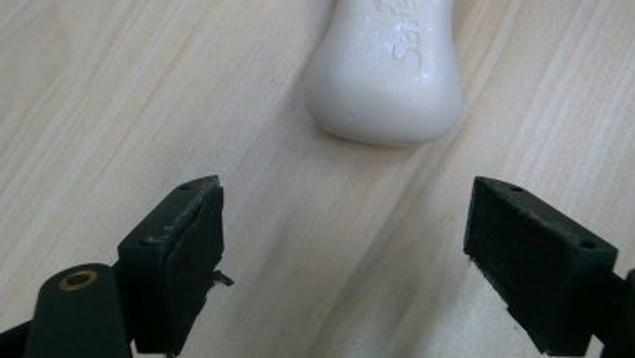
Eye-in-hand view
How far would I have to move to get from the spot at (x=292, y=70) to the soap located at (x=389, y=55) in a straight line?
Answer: Approx. 47 millimetres.
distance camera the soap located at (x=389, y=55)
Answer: Approx. 109 millimetres.
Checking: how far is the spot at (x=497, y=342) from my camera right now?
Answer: Approx. 123 millimetres.
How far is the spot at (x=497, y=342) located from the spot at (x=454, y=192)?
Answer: Approx. 53 millimetres.
